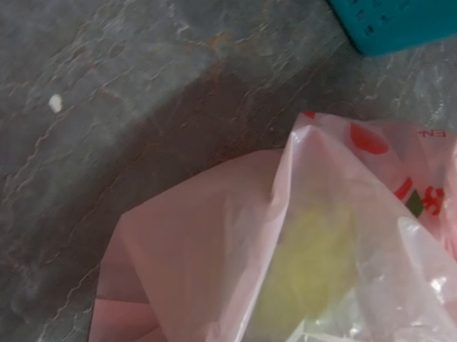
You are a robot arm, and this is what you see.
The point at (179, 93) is 0 millimeters above the work surface.
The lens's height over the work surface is 152 millimeters.
